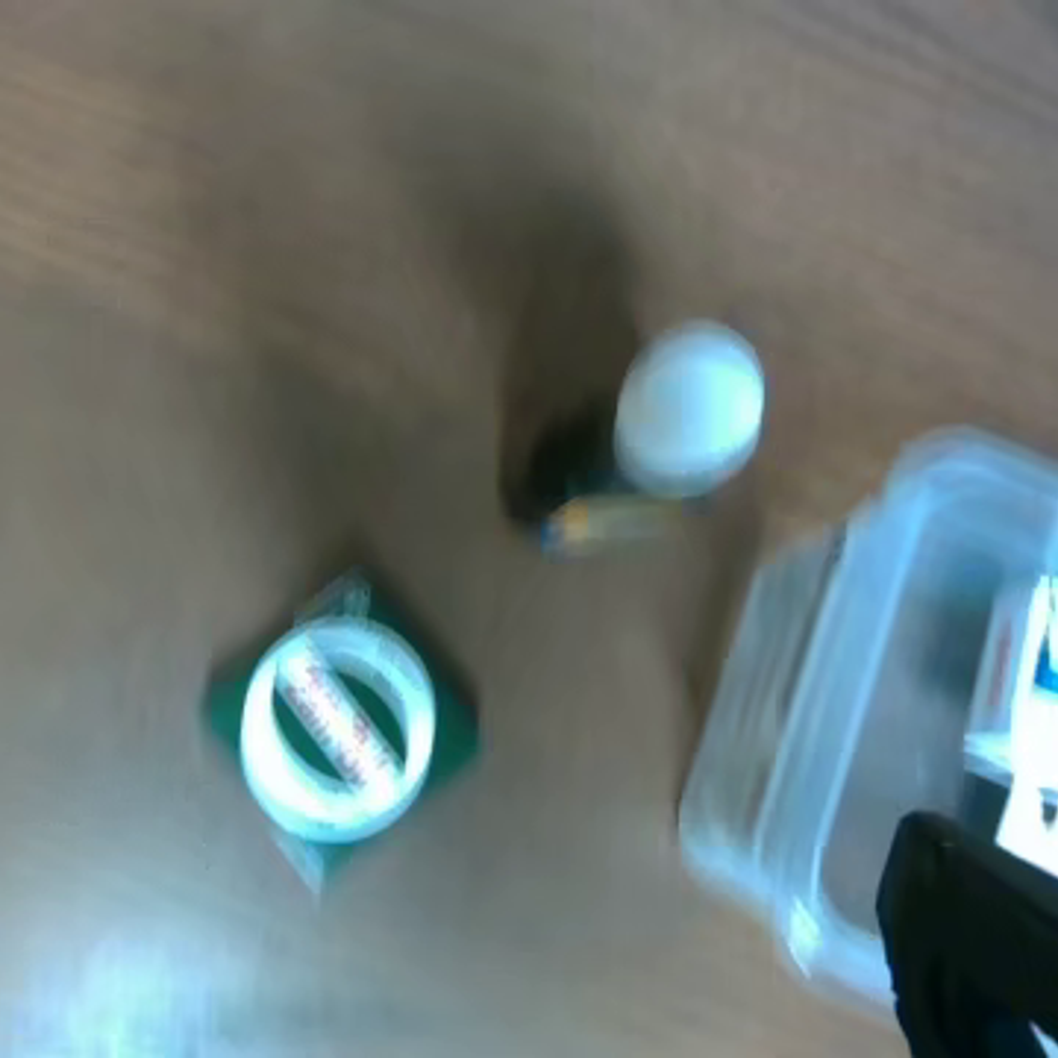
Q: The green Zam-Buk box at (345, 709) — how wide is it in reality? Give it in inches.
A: About 3.0 in, judging by the image.
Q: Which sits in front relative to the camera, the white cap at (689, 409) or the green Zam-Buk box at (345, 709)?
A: The white cap is the nearer one.
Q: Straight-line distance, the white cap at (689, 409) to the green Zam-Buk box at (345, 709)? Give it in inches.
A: About 5.2 in, straight-line.
